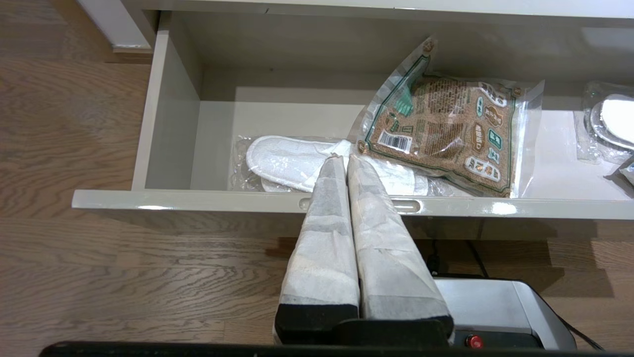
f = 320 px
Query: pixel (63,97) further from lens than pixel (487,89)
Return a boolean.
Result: true
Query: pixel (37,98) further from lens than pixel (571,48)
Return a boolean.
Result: true
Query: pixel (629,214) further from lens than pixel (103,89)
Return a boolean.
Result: false
